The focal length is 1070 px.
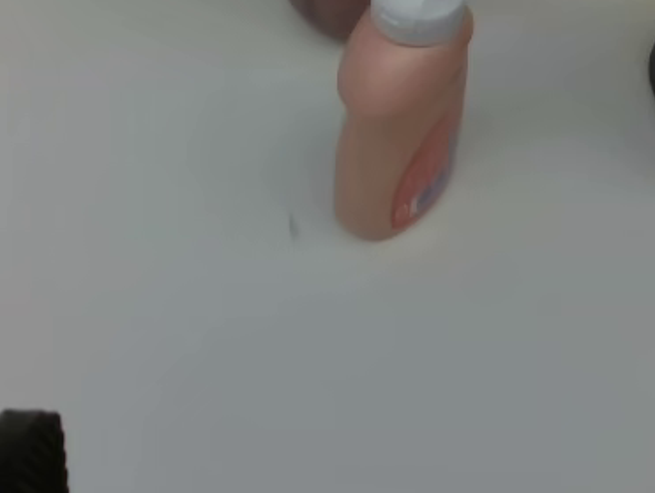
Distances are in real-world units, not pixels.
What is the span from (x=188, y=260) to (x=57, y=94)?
83 millimetres

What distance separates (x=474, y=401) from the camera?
32.7 cm

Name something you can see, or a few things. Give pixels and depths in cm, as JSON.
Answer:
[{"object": "small pink bottle", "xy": [401, 113], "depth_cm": 30.1}]

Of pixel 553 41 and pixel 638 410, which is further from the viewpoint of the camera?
pixel 553 41

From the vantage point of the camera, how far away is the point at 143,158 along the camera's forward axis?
0.366 m

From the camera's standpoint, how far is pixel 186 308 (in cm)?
33.9

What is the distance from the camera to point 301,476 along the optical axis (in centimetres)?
31.4

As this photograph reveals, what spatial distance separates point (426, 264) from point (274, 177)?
60 millimetres

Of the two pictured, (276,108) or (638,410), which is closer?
(638,410)

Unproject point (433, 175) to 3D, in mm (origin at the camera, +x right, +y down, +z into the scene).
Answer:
(34, -22, 341)

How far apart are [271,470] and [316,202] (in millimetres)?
92

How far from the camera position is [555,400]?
1.075 feet

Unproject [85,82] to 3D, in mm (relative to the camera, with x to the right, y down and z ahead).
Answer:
(-86, -59, 382)

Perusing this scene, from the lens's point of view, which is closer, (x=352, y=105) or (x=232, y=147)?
(x=352, y=105)

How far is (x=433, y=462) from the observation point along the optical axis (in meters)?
0.317

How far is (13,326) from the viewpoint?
335mm

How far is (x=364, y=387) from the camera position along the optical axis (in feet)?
1.076

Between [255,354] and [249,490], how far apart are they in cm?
4.1
